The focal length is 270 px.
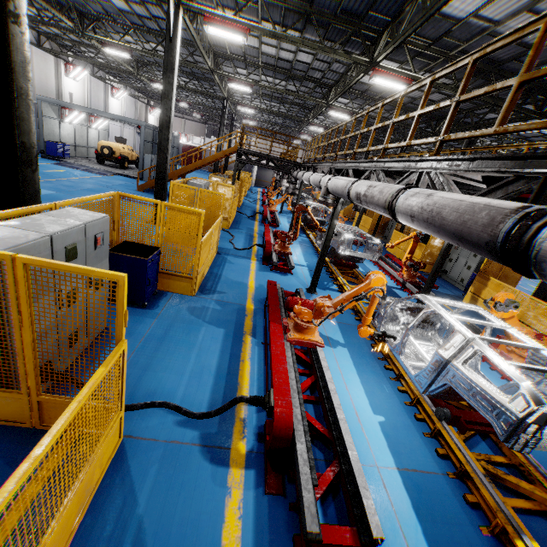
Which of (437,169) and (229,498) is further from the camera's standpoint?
(437,169)

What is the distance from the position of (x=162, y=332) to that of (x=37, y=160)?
3831mm

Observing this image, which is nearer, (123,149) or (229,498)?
(229,498)

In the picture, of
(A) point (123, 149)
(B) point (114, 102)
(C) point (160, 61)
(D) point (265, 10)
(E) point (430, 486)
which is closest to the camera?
(E) point (430, 486)

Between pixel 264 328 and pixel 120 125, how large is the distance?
41.9 m

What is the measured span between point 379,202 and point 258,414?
148 inches

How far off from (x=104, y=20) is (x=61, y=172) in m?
9.42

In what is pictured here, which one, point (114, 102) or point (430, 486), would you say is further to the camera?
point (114, 102)

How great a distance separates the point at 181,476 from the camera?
3205mm

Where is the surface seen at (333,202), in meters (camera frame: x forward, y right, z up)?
(8.00, 1.76, 2.06)

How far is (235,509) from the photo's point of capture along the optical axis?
3023mm

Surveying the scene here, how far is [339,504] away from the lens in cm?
331

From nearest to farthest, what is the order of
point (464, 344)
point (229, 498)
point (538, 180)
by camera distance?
point (538, 180) → point (229, 498) → point (464, 344)

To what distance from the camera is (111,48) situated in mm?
16109

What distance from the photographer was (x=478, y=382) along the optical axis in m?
3.81

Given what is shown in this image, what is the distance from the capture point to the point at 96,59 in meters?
26.2

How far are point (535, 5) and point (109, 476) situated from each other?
45.0 feet

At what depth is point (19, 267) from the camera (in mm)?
2572

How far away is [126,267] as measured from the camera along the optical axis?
18.8ft

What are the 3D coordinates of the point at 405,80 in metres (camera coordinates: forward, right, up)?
(10.86, 5.24, 7.65)

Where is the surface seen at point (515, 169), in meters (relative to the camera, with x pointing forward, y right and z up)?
(2.67, 2.36, 1.01)

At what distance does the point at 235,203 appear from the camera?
632 inches

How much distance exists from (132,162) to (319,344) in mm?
30390
